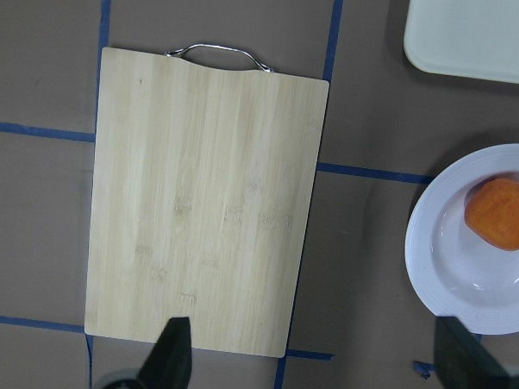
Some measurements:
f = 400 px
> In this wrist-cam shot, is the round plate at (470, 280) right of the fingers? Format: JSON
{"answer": true}
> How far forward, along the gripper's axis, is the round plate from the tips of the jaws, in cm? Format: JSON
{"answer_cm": 30.5}
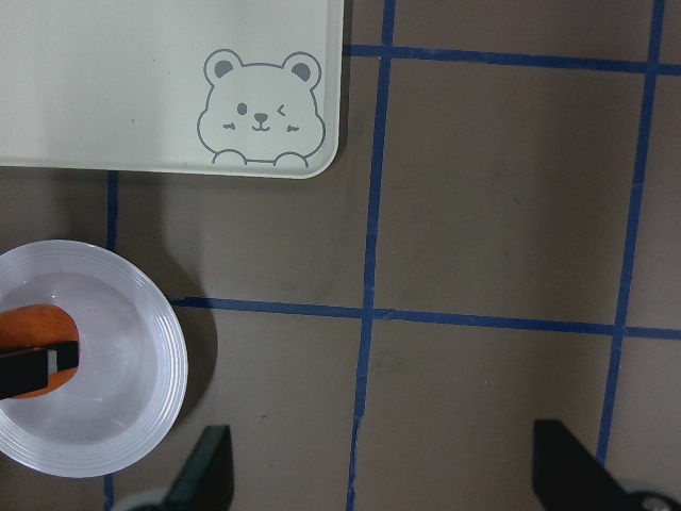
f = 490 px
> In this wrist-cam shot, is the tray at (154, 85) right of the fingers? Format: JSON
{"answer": false}
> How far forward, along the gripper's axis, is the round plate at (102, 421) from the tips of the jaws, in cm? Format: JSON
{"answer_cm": 29.6}
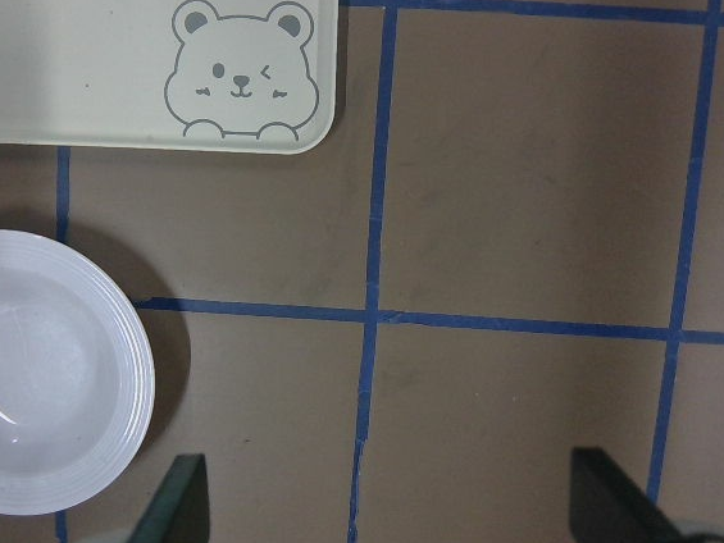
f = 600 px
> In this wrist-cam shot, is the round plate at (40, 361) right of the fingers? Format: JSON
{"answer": false}
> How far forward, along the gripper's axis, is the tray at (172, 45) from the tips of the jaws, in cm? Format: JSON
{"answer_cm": 30.3}
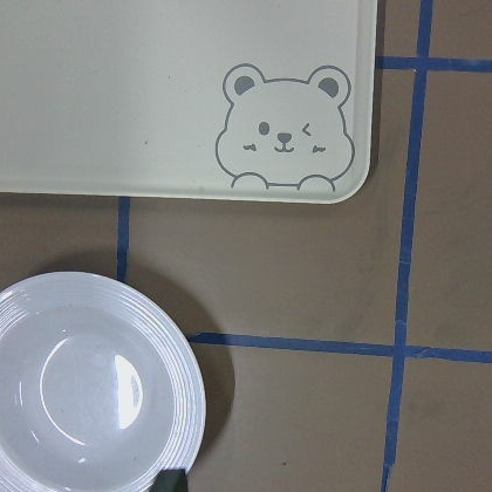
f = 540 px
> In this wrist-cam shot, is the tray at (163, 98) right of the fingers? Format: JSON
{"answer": false}
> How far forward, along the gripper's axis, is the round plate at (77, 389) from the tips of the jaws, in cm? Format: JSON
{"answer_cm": 31.4}
